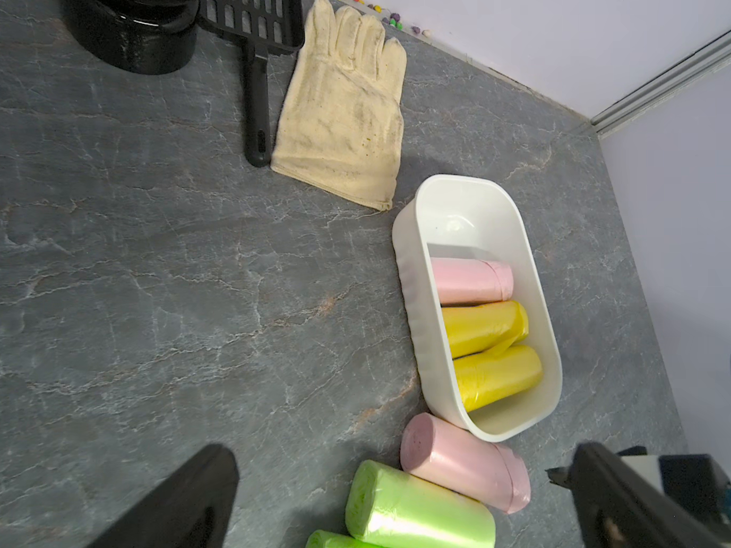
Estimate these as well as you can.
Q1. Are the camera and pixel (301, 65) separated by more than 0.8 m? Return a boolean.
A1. False

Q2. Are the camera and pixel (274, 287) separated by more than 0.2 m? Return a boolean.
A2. True

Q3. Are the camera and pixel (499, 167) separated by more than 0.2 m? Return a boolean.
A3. True

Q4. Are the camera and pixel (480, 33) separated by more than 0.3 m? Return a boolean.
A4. True

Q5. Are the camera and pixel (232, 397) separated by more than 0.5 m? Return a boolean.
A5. False

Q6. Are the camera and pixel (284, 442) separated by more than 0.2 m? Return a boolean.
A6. True

